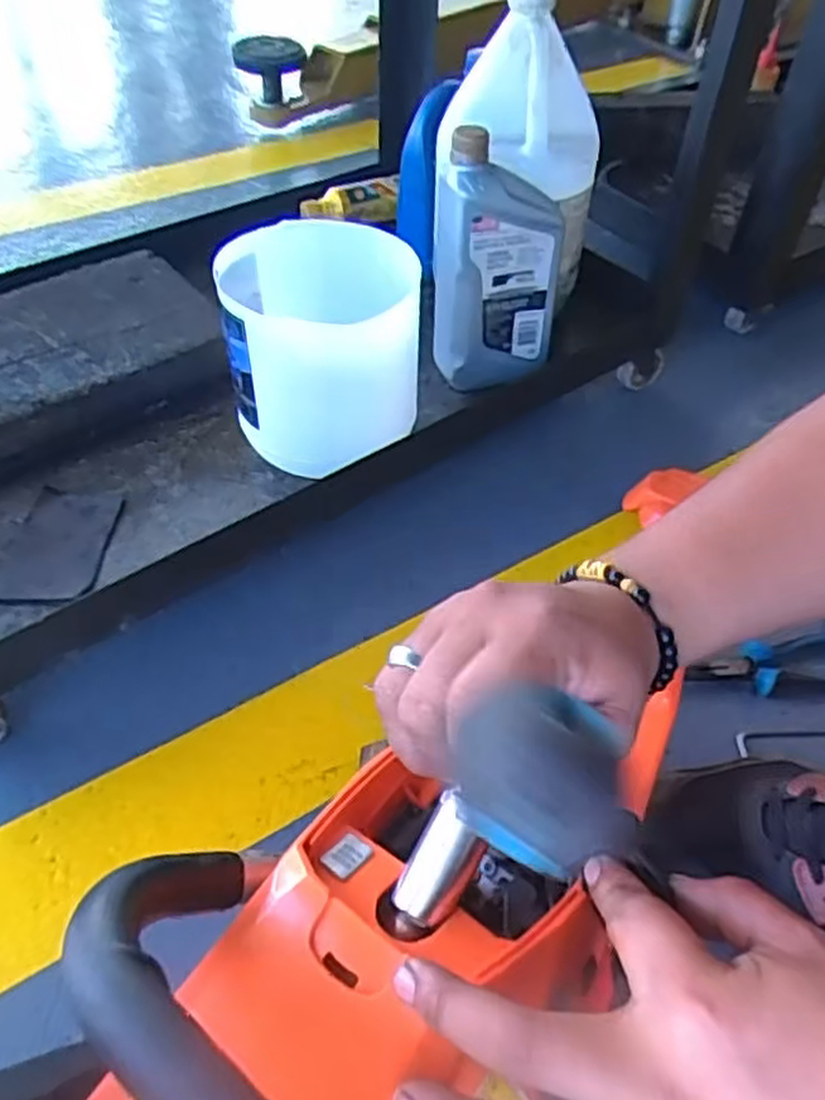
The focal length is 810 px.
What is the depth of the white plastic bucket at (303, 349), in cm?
67.1
